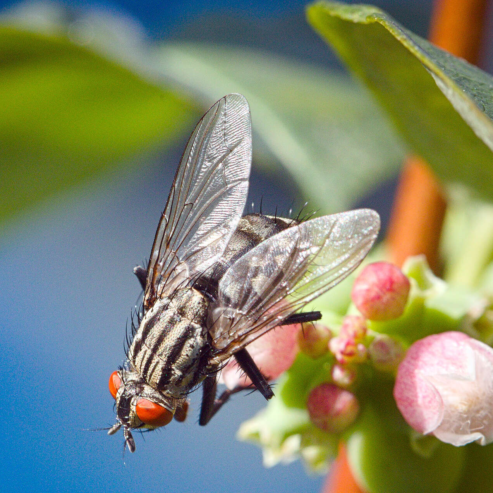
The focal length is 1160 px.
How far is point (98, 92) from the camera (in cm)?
4.9
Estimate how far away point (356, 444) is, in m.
0.036
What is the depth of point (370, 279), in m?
0.035
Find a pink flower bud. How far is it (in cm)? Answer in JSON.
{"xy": [266, 356], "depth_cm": 3.7}
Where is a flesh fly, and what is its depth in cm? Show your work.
Pixel: (222, 277)
Endpoints: (133, 450), (248, 105)
Apparent size = √((248 − 133)² + (450 − 105)²) = 364 px
Physical size ≈ 1.2 cm
Depth = focal length × physical size ÷ apparent size = 1160 × 1.2 ÷ 364 = 3.8 cm
